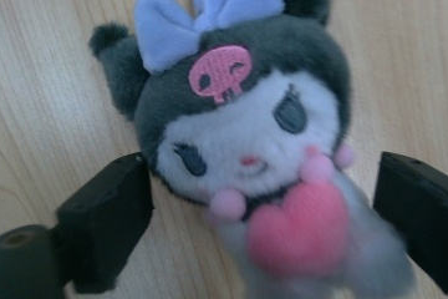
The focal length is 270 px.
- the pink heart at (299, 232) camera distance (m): 0.064
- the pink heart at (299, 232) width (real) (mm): 24
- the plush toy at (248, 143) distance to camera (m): 0.069
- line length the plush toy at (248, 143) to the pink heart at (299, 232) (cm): 2.5
